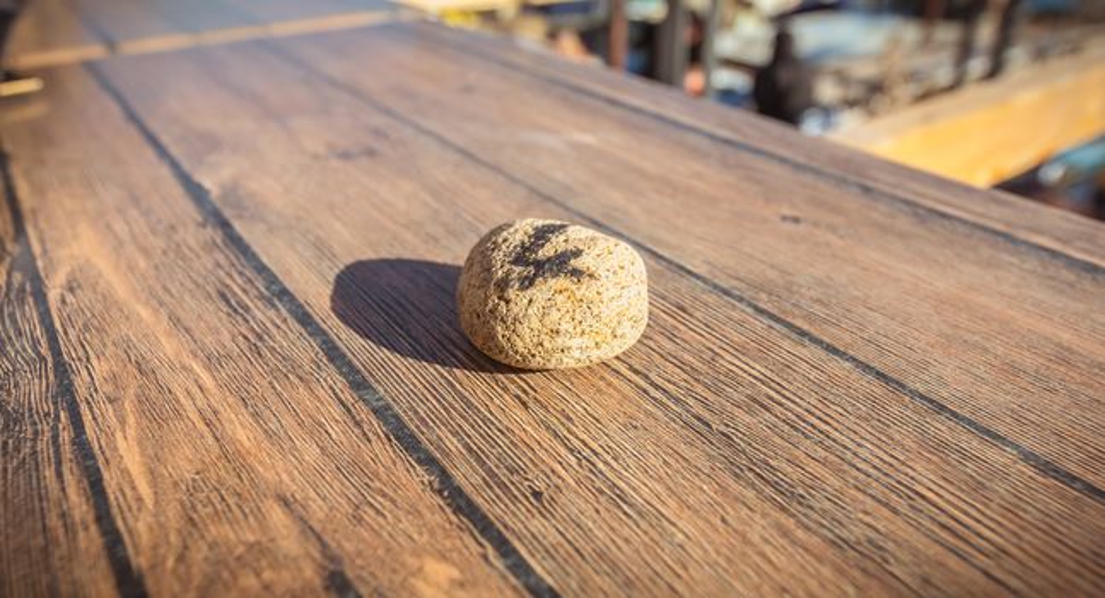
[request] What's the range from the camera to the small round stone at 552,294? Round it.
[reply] 14in.
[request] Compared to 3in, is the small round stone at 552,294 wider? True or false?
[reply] False.
